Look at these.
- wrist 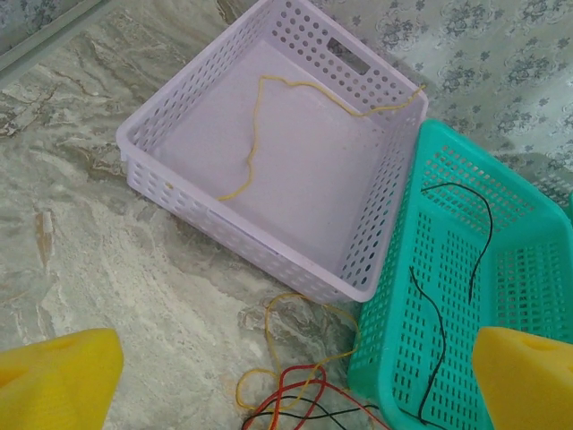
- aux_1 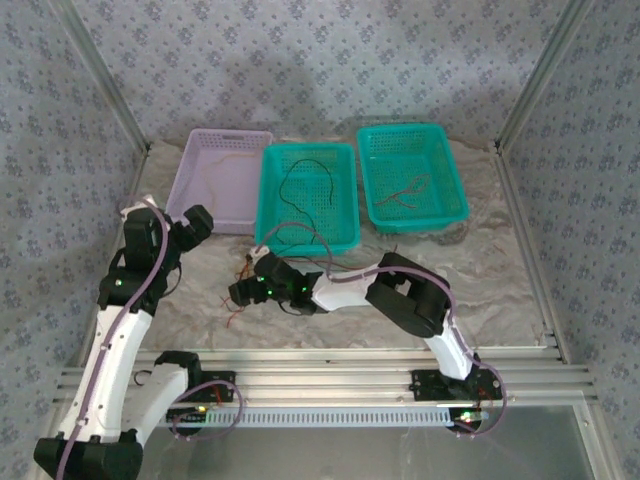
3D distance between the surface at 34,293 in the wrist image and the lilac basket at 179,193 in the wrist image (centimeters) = 13.7
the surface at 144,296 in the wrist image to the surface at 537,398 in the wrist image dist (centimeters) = 29.8
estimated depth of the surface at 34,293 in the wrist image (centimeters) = 27.4
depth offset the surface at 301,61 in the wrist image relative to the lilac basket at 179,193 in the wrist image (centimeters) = 21.7
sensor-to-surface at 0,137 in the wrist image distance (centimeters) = 30.9
